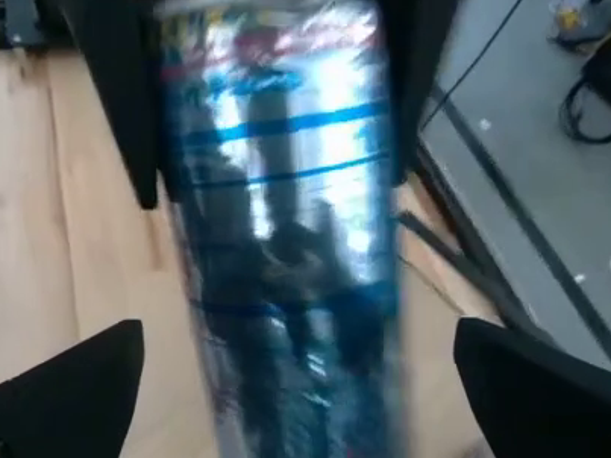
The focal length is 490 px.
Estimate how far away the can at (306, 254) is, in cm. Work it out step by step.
Actual span ≈ 4.6 cm
Endpoints: (184, 266), (395, 247)
Span in the image = √((395 - 184)² + (266 - 247)²) = 212 px
Depth = focal length × actual span / span in the image = 490 × 4.6 / 212 = 10.6 cm
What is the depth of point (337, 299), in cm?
10.0
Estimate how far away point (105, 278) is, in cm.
43.9
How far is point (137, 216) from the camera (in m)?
0.48
